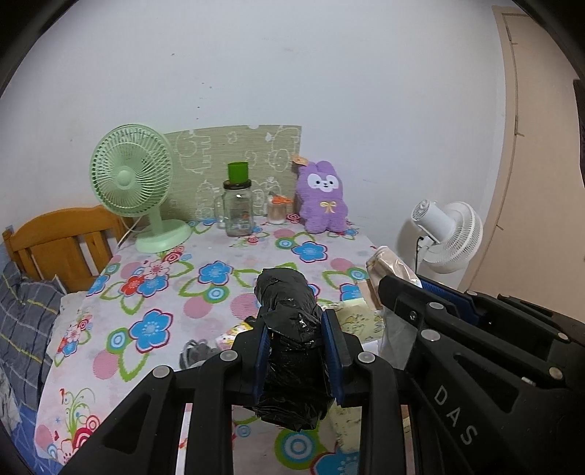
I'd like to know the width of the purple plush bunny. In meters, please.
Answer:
0.115m
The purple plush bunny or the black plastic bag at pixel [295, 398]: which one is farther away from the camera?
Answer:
The purple plush bunny
